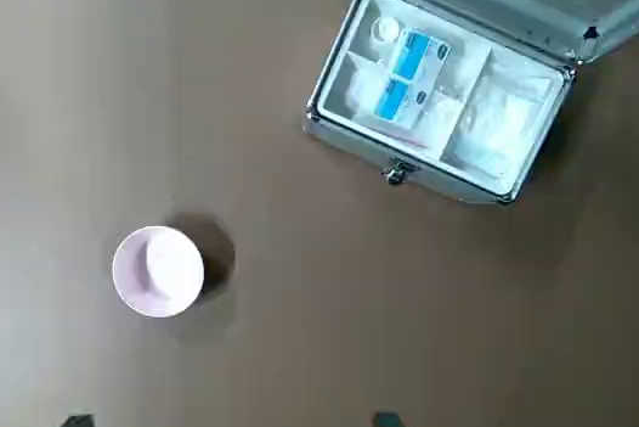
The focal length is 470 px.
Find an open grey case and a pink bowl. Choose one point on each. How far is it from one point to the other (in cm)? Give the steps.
Open grey case: pixel (445, 80), depth ≈ 50.6 cm
Pink bowl: pixel (158, 270), depth ≈ 64.8 cm
Gap in the image plane ≈ 40.1 cm
Depth gap = 64.8 − 50.6 = 14.2 cm
Distance = √(gap in the image plane² + depth gap²) = √(40.1² + 14.2²) = 42.5 cm
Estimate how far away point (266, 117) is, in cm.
61.9
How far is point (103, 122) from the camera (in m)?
0.629
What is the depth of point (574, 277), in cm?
62.6
